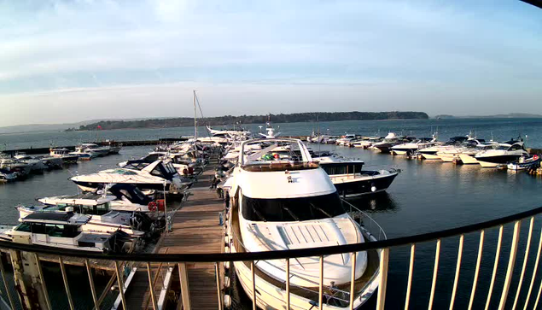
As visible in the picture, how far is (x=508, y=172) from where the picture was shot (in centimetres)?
3322

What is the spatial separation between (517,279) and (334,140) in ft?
213

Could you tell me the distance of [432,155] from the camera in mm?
45000

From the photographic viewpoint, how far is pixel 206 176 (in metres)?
30.5

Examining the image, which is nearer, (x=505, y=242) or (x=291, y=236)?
(x=291, y=236)

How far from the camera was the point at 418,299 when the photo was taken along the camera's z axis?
1120cm

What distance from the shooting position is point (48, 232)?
13.7 metres

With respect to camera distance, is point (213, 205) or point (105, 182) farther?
point (105, 182)

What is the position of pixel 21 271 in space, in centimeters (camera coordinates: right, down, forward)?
(-229, 107, 293)

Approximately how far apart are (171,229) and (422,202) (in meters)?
18.1

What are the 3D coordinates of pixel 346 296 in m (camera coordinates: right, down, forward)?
(1.51, 2.85, 6.42)

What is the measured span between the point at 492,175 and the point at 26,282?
3855 centimetres

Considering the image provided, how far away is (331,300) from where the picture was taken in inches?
256

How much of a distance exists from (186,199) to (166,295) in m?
12.0

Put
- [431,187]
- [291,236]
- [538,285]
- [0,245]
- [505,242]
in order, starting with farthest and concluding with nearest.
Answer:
[431,187], [505,242], [538,285], [291,236], [0,245]

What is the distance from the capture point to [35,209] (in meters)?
17.5

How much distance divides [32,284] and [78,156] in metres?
60.2

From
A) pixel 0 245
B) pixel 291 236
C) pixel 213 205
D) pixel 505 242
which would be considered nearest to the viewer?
pixel 0 245

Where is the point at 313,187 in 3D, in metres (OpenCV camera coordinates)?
(1.25, 0.95, 9.37)

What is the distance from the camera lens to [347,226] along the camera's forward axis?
28.0 feet

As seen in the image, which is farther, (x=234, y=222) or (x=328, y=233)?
(x=234, y=222)

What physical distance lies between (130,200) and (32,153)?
72.7 meters

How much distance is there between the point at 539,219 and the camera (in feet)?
60.6
